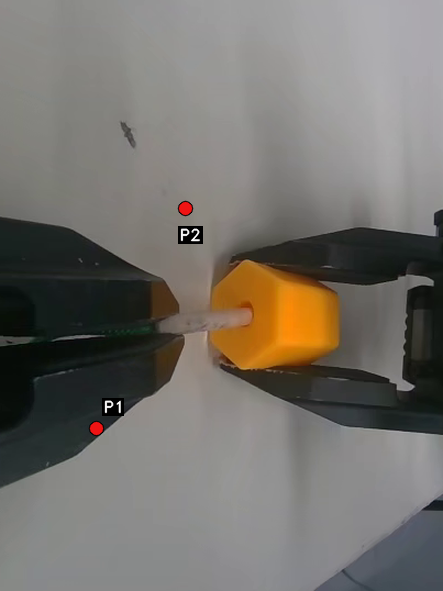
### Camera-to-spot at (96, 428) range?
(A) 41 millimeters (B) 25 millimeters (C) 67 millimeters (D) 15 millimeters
(C)

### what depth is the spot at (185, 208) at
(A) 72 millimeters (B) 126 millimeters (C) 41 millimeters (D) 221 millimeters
(B)

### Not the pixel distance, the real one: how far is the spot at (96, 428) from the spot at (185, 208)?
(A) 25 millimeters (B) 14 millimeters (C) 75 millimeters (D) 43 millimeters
(C)

